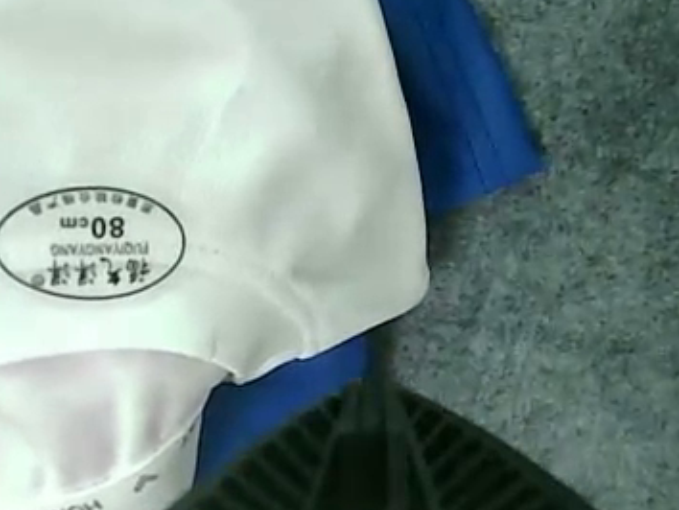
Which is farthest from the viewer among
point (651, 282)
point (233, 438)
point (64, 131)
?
point (651, 282)

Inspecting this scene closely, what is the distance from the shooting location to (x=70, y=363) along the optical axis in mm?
170

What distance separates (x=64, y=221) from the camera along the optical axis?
0.16 meters

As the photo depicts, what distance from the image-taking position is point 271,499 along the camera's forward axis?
0.10 meters

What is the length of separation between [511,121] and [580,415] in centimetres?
8.6

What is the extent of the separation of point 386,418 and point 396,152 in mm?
91

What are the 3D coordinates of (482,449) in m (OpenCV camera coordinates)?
(0.018, 0.024, 0.107)

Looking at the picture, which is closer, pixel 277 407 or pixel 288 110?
pixel 288 110

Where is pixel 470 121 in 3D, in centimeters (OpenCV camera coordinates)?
(3.4, -3.5, 22.6)

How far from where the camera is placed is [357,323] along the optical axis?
0.675ft

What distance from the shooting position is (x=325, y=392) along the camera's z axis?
0.704 ft

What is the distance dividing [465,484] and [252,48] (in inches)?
3.92

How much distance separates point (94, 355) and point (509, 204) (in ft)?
0.39

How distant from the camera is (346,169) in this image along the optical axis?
0.614 feet

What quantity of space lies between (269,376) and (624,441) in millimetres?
106

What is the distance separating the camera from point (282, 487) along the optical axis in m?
0.10

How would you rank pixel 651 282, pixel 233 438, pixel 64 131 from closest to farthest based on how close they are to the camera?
pixel 64 131, pixel 233 438, pixel 651 282

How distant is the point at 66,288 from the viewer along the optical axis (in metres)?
0.17

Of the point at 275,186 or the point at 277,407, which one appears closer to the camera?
the point at 275,186

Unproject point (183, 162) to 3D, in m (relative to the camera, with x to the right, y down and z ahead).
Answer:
(-0.029, -0.018, 0.168)

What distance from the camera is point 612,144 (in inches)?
9.03

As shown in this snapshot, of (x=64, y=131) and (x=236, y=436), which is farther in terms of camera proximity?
(x=236, y=436)

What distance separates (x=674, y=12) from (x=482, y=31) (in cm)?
5.2
